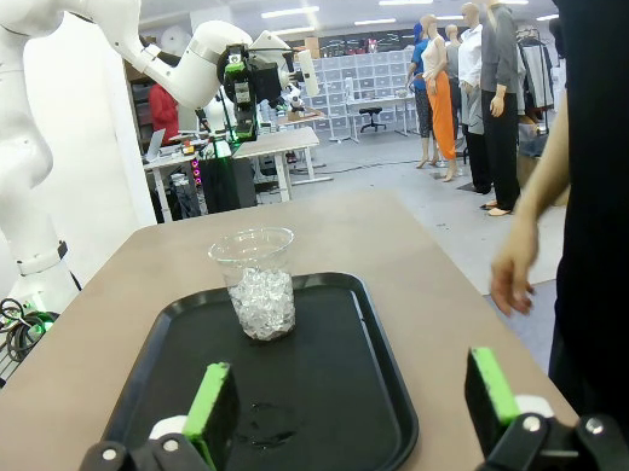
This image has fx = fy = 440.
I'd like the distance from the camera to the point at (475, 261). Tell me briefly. The camera sees the point at (475, 261) at a depth of 269cm.
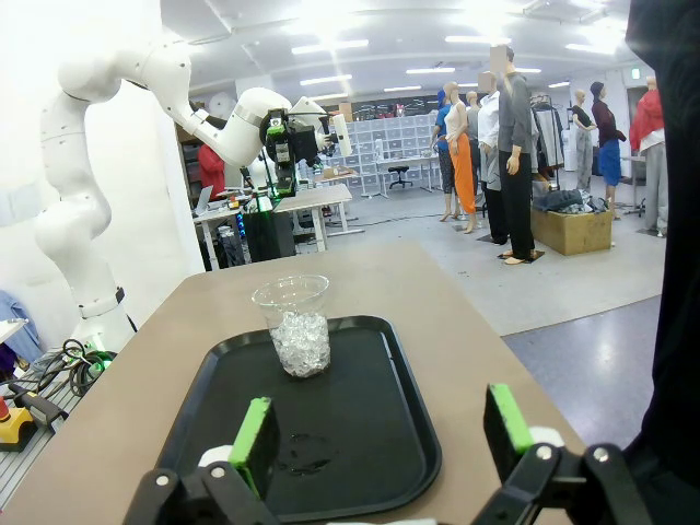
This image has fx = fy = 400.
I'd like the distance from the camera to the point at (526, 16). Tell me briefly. The camera sees the point at (526, 16) at a depth of 396cm.
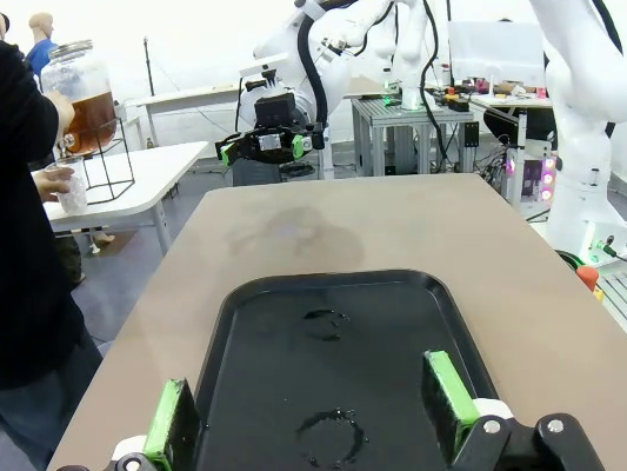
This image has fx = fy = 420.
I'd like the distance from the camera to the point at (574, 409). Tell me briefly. The camera sees the point at (574, 409) at a depth of 31cm.
